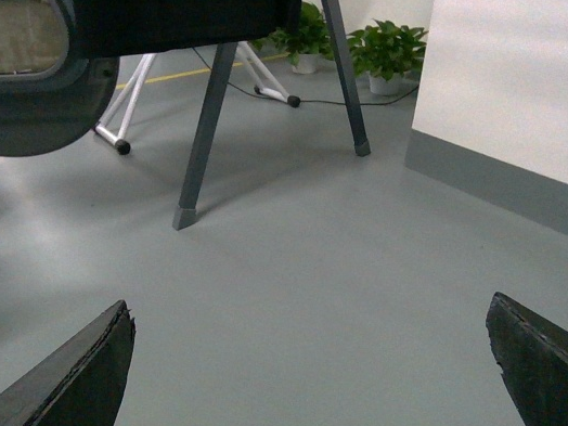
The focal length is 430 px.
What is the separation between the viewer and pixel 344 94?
1.309m

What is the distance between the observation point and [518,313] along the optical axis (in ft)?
0.305

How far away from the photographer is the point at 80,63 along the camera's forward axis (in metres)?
0.780

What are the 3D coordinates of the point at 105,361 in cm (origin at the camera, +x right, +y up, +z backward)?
(-3.5, -2.9, -8.3)

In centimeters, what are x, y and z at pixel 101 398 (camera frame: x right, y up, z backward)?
(-3.6, -3.6, -8.3)

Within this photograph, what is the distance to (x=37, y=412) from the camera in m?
0.065

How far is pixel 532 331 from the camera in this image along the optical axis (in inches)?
3.44

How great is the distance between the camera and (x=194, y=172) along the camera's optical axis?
1022 millimetres

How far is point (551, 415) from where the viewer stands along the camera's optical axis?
8.3 centimetres

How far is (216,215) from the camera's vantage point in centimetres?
109.7

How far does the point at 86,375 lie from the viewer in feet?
0.251

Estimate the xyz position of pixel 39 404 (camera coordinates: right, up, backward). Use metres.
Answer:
(-0.039, -0.030, -0.066)
